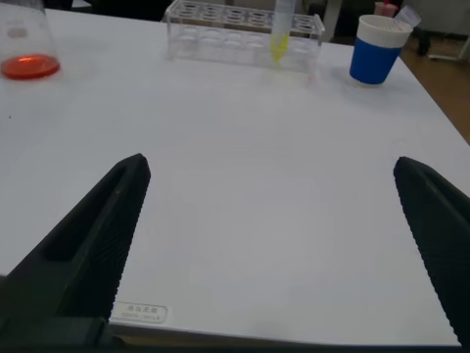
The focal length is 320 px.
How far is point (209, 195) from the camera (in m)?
0.31
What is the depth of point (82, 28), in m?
0.57
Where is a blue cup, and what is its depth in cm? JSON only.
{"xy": [384, 32], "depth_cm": 44.1}
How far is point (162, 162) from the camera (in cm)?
33.3
